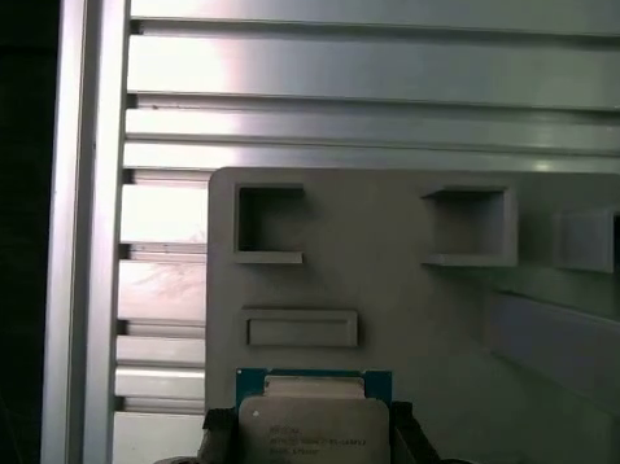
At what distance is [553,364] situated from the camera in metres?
0.205

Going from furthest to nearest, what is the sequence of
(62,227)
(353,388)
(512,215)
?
(62,227) → (512,215) → (353,388)

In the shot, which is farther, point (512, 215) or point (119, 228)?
point (119, 228)

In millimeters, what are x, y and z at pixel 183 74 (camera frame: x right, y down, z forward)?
(-67, -84, 269)

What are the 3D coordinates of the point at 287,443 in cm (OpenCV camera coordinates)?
(-0.6, 6.0, 14.5)

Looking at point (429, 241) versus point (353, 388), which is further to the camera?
point (429, 241)

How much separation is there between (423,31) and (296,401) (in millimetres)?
211

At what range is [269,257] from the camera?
223 mm

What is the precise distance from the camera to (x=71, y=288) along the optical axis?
263 mm

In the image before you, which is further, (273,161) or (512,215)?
(273,161)

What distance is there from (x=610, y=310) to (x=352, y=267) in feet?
0.443

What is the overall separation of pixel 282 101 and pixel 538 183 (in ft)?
0.458

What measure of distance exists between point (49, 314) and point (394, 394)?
0.183 m

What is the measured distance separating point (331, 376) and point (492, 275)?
13.7 cm

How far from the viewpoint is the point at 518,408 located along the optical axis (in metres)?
0.268

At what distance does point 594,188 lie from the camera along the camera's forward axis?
272 millimetres

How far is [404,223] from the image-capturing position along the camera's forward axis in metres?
0.266

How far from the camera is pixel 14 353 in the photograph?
3.511ft

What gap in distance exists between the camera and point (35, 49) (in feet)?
3.529

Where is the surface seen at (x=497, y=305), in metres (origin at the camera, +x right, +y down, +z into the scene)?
(0.092, 0.036, 0.258)

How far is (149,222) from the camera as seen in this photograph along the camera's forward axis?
26.7cm

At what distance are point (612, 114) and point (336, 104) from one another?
0.147m

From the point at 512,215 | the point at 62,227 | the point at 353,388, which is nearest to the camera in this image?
the point at 353,388
